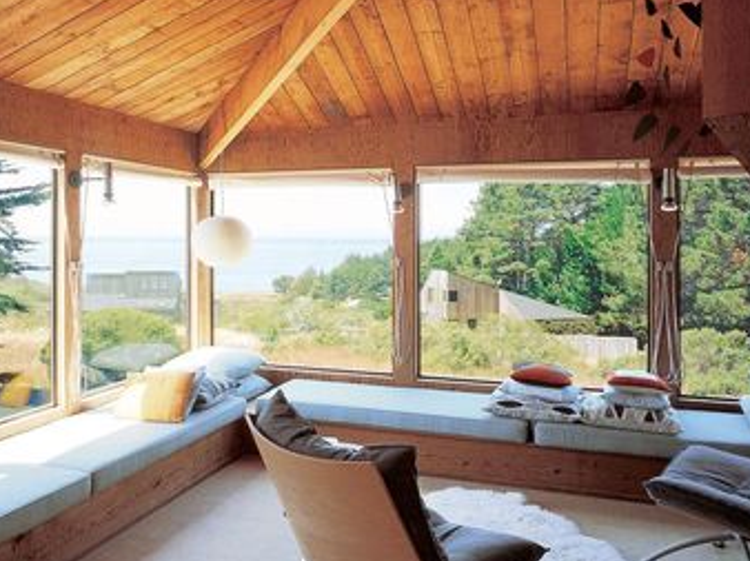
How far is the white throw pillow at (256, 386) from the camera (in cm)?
539.5
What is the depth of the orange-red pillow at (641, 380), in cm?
417.6
